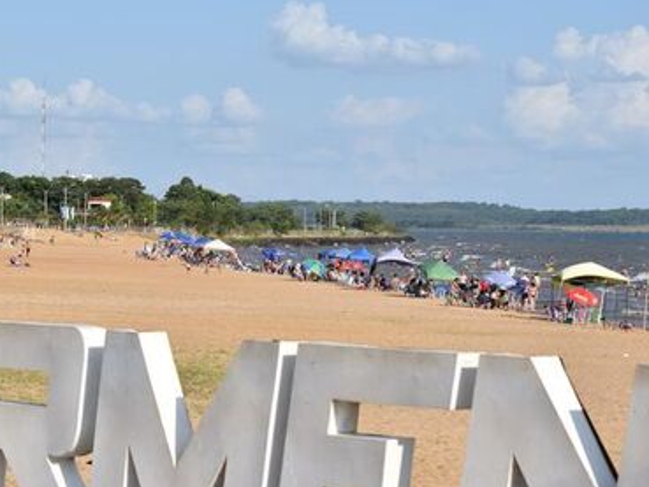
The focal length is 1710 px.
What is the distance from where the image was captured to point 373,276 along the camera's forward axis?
73.9 meters

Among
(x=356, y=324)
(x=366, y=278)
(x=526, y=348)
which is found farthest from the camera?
(x=366, y=278)

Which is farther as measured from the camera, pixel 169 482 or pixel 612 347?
pixel 612 347

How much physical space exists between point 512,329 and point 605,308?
73.5ft

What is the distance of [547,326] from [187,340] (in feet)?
58.0

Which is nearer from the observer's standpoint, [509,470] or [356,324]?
[509,470]

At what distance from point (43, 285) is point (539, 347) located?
22.7 metres

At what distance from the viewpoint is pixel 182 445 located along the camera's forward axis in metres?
9.32

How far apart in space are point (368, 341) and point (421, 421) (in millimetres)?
16992

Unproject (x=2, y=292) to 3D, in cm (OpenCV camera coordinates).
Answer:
(-924, 142, 4883)

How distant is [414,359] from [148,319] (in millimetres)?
31843

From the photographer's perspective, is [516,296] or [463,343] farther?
[516,296]

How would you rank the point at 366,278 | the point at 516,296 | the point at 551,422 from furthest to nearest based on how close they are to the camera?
the point at 366,278 → the point at 516,296 → the point at 551,422

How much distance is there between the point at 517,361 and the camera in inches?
314

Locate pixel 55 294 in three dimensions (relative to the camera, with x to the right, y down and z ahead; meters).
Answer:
(-7.96, 1.51, 50.34)

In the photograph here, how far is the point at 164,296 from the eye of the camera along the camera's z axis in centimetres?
5296

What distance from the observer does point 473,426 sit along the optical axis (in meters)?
8.09

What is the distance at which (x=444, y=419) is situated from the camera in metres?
20.3

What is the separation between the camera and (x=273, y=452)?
8857 millimetres

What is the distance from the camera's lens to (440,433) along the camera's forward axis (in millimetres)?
18936

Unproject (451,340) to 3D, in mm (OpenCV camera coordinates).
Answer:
(2880, 2201, 38996)

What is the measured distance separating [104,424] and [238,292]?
50.2 metres

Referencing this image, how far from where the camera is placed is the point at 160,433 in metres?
9.25
